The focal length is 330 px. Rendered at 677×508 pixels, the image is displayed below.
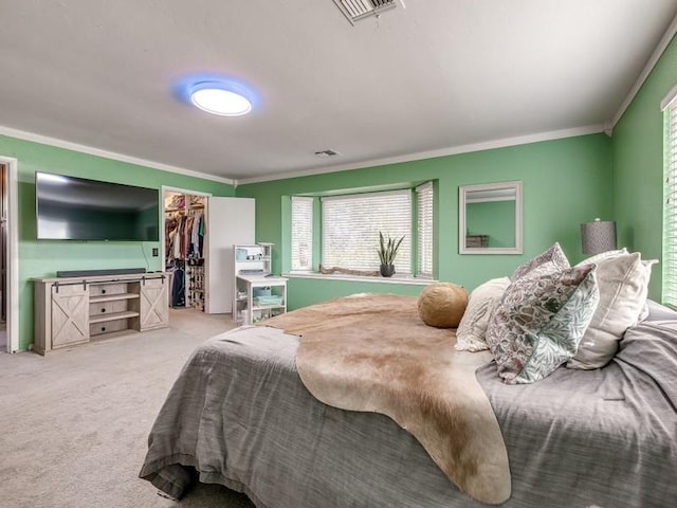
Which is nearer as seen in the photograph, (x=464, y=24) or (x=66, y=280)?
(x=464, y=24)

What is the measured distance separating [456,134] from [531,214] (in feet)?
3.92

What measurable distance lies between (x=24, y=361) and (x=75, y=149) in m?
2.41

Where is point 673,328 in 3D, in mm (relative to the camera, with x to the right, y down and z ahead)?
(1092, 243, 1065)

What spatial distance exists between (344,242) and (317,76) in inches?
123

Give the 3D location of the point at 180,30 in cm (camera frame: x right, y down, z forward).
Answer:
(-89, -126, 185)

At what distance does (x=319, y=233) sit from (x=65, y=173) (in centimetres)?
340

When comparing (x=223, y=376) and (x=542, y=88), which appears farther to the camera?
(x=542, y=88)

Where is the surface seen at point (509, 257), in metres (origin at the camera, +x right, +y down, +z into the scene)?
(1.94, 0.04, 3.71)

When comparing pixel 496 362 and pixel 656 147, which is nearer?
pixel 496 362

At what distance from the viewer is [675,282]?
74.3 inches

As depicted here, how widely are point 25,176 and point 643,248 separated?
5.79 m

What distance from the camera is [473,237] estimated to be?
390cm

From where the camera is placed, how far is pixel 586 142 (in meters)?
3.31

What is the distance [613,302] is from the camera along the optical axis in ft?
3.80

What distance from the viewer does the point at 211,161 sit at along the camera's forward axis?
463cm

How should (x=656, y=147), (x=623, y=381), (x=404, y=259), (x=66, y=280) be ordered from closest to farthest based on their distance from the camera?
(x=623, y=381) < (x=656, y=147) < (x=66, y=280) < (x=404, y=259)

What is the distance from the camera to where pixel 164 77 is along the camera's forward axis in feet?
7.68

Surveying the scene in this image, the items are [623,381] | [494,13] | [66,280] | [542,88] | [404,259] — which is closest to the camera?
[623,381]

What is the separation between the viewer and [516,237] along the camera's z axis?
3654 millimetres

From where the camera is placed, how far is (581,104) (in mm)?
2795

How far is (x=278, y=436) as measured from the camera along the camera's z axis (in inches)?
48.8

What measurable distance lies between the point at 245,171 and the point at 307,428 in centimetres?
473
